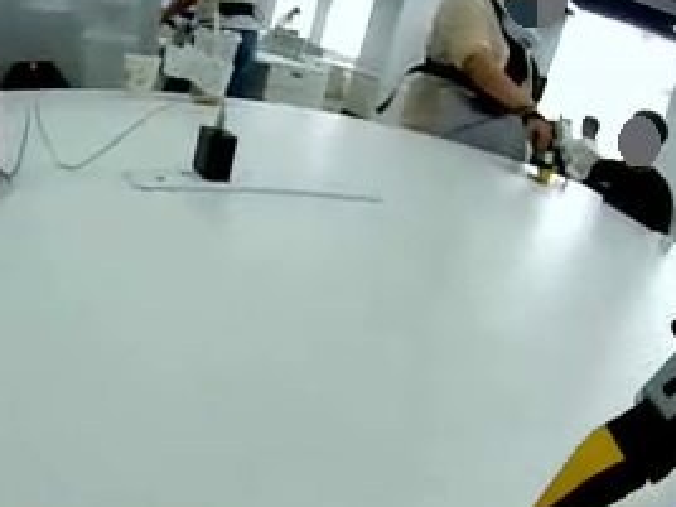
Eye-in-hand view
Relative to pixel [36, 374], how far back does pixel [488, 266] sit? Tell me briefly.
Pixel [488, 266] is farther by 353 mm.
For pixel [588, 11] and pixel [311, 69], which is farther from the camera? Tell me briefly.
Farther: pixel [588, 11]
Is pixel [594, 311] less than 1000 mm from the camera?
yes
Say how far pixel [36, 374] is from pixel [235, 382]. Tell me briefly.
The distance is about 105 mm.
which is deeper pixel [235, 382] or pixel [23, 81]
Tell me briefly.
Looks like pixel [23, 81].
If I drew a straight line from pixel [588, 11] to pixel [594, 311], how long would it be? Tell me briefly.
Approximately 6345 mm.
